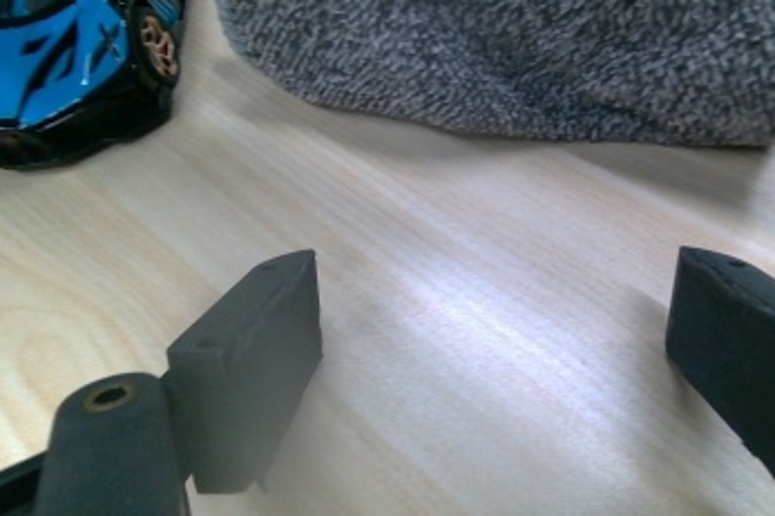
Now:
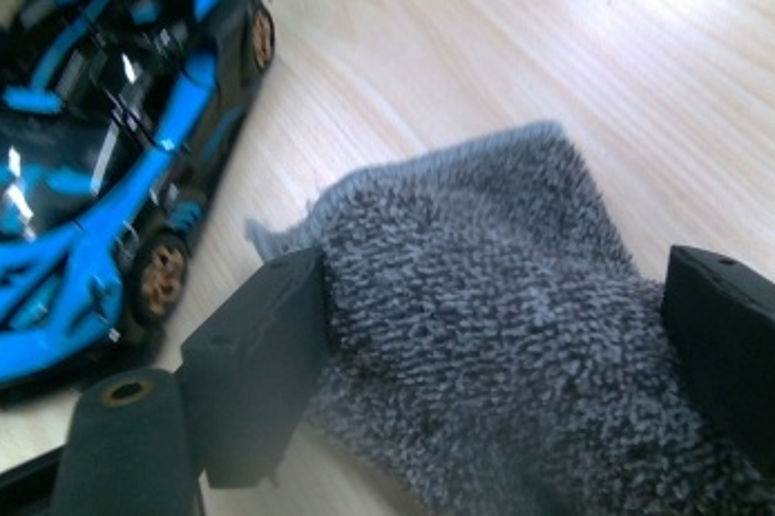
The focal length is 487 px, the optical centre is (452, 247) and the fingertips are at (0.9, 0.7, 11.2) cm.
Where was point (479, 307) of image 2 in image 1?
out of view
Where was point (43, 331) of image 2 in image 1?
[71, 75]
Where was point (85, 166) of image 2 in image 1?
out of view
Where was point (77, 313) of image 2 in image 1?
[94, 53]
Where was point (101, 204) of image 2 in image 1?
out of view
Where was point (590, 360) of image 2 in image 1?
out of view
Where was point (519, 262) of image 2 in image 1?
out of view
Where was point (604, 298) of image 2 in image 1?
out of view
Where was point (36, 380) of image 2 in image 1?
[79, 121]
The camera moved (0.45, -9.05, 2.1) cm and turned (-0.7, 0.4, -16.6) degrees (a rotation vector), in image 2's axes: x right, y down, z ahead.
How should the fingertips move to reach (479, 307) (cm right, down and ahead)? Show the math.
In image 1: out of view, so can't triangulate
Estimated depth ≈ 9.1 cm
Right of the camera = (x - centre x) * depth / focal length = (479 - 452) * 9.1 / 487 = 0.5 cm
Down from the camera = (y - centre y) * depth / focal length = (307 - 247) * 9.1 / 487 = 1.1 cm
Offset = (right, down, depth) - fingertips = (0.5, 1.1, 9.1) - (0.9, 0.7, 11.2) = (-0.4, 0.4, -2.1) cm
If I closed now, would that point be between the fingertips? yes
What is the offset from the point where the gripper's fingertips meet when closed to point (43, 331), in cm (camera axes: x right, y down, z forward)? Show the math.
In image 1: (71, 75)
Lens distortion: small
With the camera's turn undone = (71, 75) rotated by (0.7, -0.4, 16.6) degrees = (130, -36)
Disparity in y = -36 - 331 = -367 px
Pixels from centre = -36 - 247 = -283 px
Depth = (focal length * move down - pixels from centre * move ahead) / disparity = (487 * (-9.05) - (-283) * 2.1) / (-367) = (-4407.35 - (-594.3)) / (-367) = -3813.05 / (-367) = 10.4 cm
Right of the camera = (x - centre x) * depth / focal length = (43 - 452) * 10.4 / 487 = -8.7 cm
Down from the camera = (y - centre y) * depth / focal length = (331 - 247) * 10.4 / 487 = 1.8 cm
Offset = (right, down, depth) - fingertips = (-8.7, 1.8, 10.4) - (0.9, 0.7, 11.2) = (-9.6, 1.1, -0.8) cm
If I closed now, would that point be between the fingertips? no
